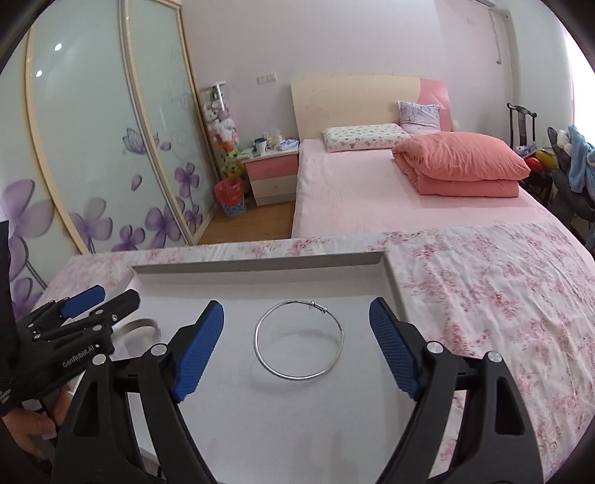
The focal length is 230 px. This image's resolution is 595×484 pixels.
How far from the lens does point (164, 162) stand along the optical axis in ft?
4.39

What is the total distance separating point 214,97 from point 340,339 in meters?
2.05

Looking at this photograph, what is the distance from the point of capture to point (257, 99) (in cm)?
174.8

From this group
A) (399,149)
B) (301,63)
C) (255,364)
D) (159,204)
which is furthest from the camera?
(301,63)

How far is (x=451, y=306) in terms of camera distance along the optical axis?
0.18 meters

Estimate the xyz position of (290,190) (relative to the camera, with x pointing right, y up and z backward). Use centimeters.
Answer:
(-5.5, 43.1, -189.0)

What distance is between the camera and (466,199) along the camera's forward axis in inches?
33.46

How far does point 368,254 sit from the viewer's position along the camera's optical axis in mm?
216

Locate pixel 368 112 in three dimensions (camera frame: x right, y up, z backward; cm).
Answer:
(61.6, 111.7, -169.6)

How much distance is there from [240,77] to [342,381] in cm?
221.2

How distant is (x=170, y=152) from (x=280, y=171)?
35.02 inches

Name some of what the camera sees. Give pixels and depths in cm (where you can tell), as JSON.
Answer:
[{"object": "tray", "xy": [260, 270], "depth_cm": 23.6}, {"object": "thin silver ring bangle", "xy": [298, 344]}, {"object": "floral cloth", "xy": [502, 298]}]

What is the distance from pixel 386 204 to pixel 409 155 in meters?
0.39

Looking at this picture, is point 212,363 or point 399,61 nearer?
point 212,363

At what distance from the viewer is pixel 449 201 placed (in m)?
0.86

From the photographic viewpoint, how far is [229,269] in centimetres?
24.1

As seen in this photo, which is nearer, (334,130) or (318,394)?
(318,394)

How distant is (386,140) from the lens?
1.43 meters
